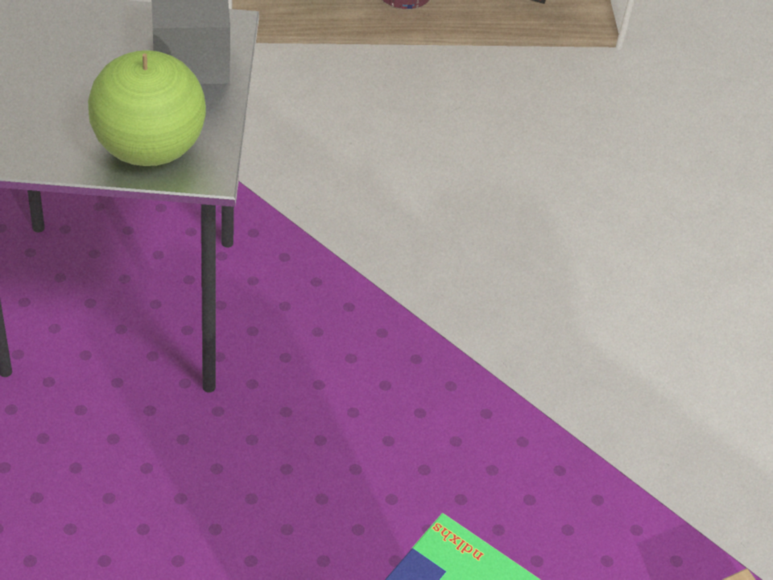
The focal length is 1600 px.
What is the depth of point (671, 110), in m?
2.276
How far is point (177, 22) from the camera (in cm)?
93.1
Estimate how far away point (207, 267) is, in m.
0.975
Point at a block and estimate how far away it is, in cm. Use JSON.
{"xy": [195, 35], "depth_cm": 93.4}
